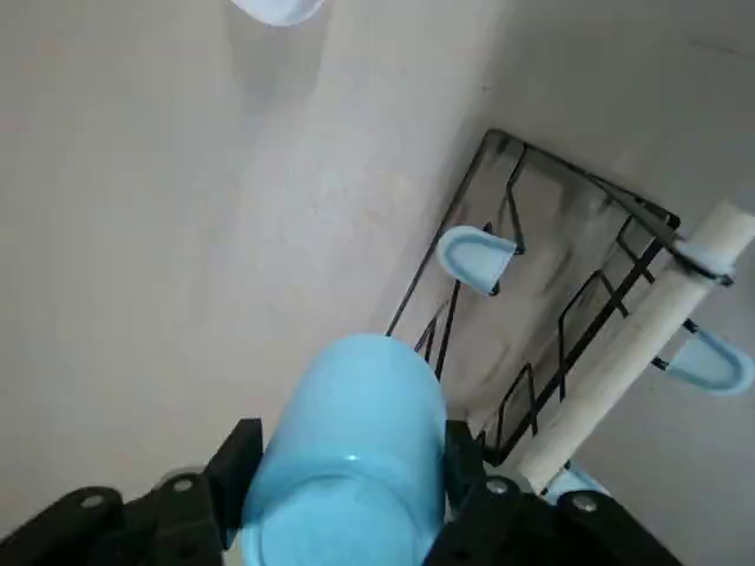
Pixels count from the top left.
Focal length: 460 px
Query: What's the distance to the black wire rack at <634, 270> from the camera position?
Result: 0.305 m
